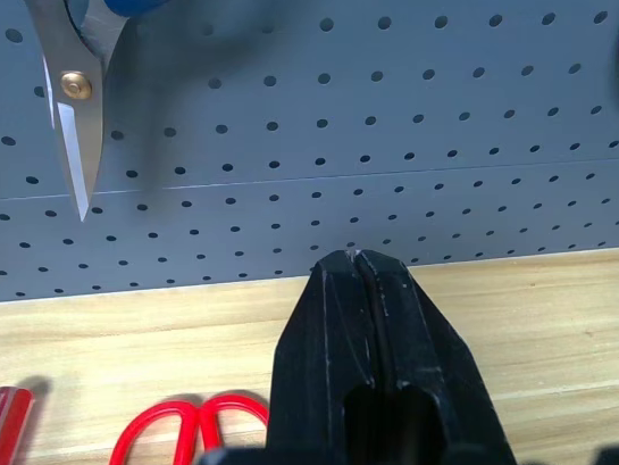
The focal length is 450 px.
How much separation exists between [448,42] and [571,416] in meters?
0.22

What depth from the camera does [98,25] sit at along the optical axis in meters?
0.14

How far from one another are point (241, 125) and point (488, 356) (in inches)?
8.02

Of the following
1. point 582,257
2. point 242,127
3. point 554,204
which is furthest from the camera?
point 582,257

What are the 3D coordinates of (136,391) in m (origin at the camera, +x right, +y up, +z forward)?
(-0.098, -0.091, 0.256)

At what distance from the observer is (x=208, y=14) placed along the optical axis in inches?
6.82

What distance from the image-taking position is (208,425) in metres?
0.24

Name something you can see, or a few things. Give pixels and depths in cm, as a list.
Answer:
- pegboard (431, 100): 21.5 cm
- red-handled scissors (185, 442): 23.6 cm
- blue-handled scissors (73, 55): 15.3 cm

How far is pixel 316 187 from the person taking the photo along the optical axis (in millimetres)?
255

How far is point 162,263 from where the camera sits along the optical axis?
29.6cm

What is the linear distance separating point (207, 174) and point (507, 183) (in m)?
0.18

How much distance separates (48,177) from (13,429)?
13.3 centimetres

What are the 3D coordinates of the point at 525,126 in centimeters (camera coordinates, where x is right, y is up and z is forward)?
(11.4, 5.6, 23.3)

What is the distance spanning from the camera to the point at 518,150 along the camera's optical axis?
247mm

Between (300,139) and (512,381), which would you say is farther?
(512,381)

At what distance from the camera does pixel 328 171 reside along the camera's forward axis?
247mm

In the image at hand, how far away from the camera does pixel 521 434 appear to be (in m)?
0.25

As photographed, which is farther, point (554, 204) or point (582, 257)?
point (582, 257)
